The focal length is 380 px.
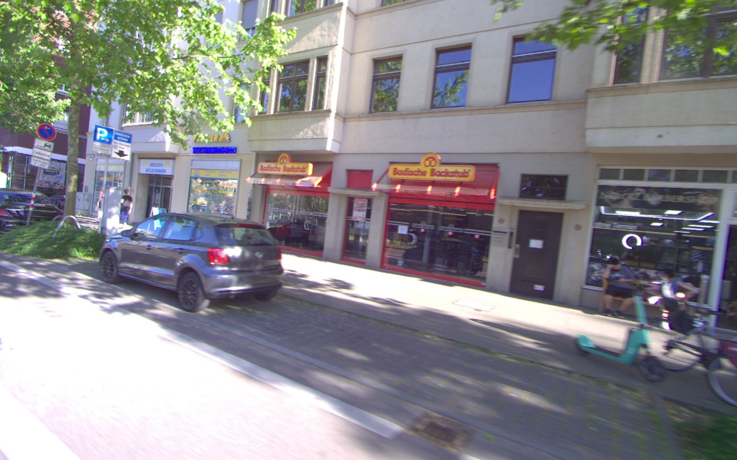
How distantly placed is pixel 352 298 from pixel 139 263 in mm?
3911

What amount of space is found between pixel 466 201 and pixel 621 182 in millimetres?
3740

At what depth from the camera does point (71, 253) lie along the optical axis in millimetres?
9241

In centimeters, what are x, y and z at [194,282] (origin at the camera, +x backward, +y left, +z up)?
(-576, 268, -62)

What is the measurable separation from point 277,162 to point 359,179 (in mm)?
3987

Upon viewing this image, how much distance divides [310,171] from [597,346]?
9.88m

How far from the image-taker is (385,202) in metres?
12.3

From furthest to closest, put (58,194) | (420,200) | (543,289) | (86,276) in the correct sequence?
(58,194), (420,200), (543,289), (86,276)

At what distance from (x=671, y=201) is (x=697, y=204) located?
46cm

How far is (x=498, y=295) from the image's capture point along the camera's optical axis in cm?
978

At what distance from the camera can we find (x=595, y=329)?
284 inches

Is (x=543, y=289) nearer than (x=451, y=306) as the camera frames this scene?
No

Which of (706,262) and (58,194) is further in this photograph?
(58,194)

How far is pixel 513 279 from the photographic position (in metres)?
10.3

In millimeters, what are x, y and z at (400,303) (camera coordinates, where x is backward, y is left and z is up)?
(-7847, -639, -1269)

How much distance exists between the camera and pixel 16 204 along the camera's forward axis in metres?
10.6

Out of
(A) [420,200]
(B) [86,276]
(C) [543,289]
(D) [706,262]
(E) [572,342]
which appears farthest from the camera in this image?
(A) [420,200]

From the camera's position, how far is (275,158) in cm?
1499

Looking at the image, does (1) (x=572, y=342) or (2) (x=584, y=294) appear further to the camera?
(2) (x=584, y=294)

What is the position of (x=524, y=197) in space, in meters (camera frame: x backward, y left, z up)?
(-11.60, -4.71, 1.26)

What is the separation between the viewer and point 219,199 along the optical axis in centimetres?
1654

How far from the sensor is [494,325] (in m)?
6.81

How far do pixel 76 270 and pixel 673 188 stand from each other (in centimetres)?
1312
